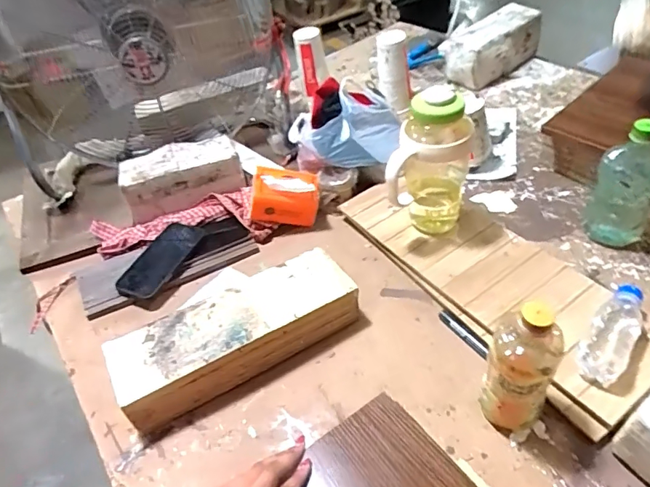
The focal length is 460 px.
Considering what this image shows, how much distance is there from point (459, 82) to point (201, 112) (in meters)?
0.66

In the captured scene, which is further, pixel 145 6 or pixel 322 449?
pixel 145 6

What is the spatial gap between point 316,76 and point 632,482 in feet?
3.40

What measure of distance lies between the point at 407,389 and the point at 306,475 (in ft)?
0.59

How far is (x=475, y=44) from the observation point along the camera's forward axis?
3.575 feet

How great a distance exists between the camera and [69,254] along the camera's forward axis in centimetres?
87.7

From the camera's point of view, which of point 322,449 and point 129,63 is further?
point 129,63

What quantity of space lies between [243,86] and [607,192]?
2.843 ft

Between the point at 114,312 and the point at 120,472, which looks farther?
the point at 114,312

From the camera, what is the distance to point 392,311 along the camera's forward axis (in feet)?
2.40

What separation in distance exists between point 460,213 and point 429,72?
637 millimetres

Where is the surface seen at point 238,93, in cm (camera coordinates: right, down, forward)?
(-21.5, -37.4, 115.5)

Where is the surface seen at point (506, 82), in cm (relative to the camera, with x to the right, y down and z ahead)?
(44.4, -39.4, 113.5)

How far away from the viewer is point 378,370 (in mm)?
655

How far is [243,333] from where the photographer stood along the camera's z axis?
0.62m

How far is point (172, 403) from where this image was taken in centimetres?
59.2

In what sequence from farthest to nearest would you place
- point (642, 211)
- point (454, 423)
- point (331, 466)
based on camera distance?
point (642, 211) > point (454, 423) > point (331, 466)

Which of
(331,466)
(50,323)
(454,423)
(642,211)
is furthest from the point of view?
(50,323)

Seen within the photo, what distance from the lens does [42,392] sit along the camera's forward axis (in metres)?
1.91

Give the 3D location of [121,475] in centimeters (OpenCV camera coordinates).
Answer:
(-24.6, 28.1, 56.0)

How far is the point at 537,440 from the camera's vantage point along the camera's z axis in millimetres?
561

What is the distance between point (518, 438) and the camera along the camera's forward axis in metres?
0.56

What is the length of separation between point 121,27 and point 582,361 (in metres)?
0.88
